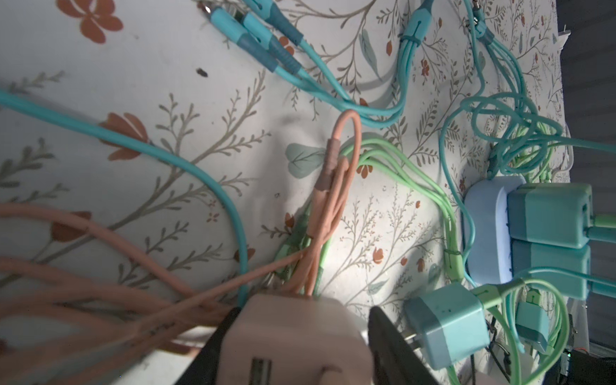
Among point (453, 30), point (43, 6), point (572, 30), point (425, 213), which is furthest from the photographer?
point (572, 30)

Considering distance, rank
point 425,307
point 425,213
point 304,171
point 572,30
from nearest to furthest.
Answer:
point 304,171, point 425,307, point 425,213, point 572,30

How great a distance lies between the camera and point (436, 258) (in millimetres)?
213

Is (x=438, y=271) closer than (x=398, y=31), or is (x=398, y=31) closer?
(x=398, y=31)

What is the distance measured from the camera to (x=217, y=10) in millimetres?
95

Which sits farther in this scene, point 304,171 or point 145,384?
point 304,171

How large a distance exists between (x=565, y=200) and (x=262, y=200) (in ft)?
0.780

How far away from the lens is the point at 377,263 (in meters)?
0.168

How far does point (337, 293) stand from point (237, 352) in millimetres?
88

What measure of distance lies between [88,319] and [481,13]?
0.368m

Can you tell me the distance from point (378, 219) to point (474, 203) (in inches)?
4.99

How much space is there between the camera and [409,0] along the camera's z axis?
0.184m

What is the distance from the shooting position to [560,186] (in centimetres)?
20.4

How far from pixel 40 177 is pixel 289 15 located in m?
0.122

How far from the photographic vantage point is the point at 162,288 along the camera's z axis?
0.093 meters

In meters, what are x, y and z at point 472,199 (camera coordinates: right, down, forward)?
(0.159, 0.006, 0.232)

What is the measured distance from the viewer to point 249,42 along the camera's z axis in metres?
0.101

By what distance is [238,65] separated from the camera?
0.108 meters

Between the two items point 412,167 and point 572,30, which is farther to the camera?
point 572,30

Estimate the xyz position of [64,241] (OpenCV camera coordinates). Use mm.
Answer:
(-80, 15, 77)

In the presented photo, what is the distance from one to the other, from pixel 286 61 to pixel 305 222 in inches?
3.01

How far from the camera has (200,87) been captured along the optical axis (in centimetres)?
9.9

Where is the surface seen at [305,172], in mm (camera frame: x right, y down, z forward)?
(-1, -10, 131)
